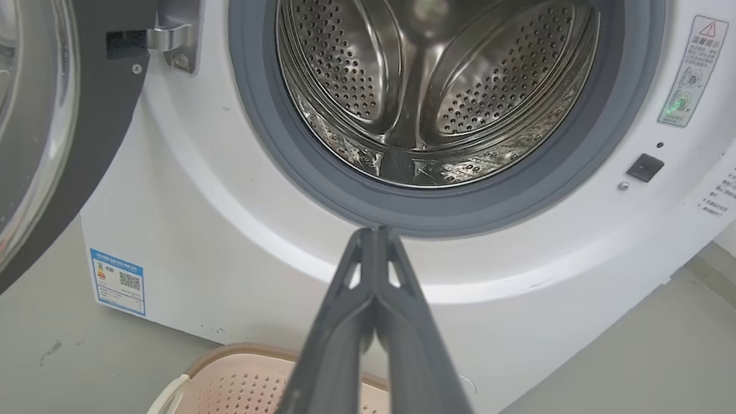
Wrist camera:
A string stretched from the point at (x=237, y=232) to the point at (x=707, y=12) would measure forty-five centimetres.
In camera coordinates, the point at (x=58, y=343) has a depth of fifty-one centimetres.
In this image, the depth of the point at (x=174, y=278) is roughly forty-eight centimetres.
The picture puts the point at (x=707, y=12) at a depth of twenty-six centimetres.
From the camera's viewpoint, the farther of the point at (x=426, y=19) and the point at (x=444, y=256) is the point at (x=426, y=19).
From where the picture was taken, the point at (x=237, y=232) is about forty-two centimetres away.
